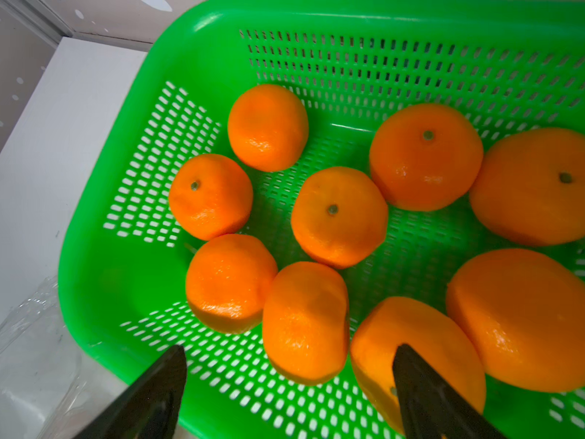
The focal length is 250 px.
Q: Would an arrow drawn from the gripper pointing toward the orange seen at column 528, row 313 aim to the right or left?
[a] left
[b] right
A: [b]
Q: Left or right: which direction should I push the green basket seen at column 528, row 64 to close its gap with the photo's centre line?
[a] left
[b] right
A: [a]
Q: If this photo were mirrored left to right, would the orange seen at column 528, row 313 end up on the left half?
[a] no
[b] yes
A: [b]
